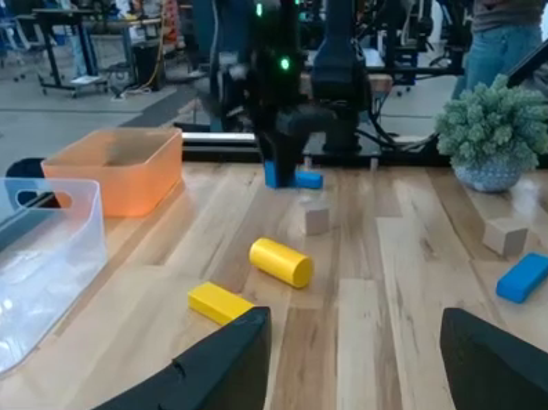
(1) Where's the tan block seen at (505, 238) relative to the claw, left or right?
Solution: right
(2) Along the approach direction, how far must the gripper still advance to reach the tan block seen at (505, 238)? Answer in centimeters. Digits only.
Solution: 34.9
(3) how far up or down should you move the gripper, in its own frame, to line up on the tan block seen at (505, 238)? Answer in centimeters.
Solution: down: 9.0
